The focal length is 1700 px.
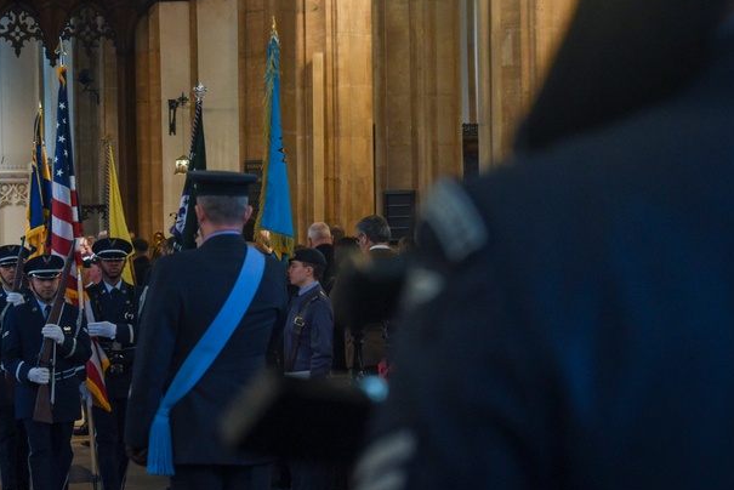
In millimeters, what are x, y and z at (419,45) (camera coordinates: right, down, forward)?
(469, -1794, 15246)

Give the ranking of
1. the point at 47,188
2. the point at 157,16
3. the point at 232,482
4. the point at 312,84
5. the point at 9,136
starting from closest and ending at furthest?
the point at 232,482 < the point at 47,188 < the point at 312,84 < the point at 157,16 < the point at 9,136

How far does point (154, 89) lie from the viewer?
22.8 metres

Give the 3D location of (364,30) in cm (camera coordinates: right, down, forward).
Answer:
(-2, -206, 1631)

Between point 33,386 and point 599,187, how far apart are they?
323 inches

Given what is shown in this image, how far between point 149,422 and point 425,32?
10358 mm

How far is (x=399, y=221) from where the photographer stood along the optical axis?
1558 cm

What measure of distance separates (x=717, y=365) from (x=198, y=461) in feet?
14.4

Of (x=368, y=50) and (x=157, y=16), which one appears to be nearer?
(x=368, y=50)

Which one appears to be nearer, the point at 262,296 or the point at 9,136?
the point at 262,296

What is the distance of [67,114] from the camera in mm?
10532

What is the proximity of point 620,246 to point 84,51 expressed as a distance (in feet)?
96.7

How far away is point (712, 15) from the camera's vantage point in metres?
1.01

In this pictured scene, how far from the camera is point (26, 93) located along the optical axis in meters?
34.0

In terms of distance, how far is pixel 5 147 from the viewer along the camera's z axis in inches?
1331

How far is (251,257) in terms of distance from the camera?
5.43 meters

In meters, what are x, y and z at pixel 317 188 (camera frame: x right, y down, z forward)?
(-0.48, -0.54, 16.33)

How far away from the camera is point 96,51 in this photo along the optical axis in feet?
93.2

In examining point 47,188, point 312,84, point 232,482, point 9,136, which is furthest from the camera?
point 9,136

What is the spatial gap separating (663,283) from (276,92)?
11742 millimetres

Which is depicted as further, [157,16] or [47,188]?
[157,16]

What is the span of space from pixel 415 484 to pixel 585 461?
0.29ft

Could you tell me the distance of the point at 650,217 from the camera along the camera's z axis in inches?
35.4
